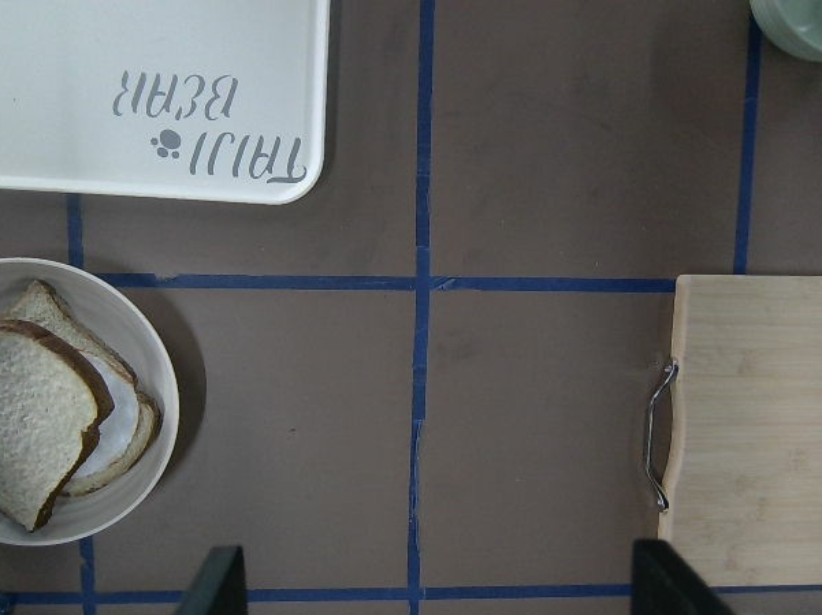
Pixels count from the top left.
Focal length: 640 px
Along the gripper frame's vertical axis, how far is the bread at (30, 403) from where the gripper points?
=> 2.5 cm down
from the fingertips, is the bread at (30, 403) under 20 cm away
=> no
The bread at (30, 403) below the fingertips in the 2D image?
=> no
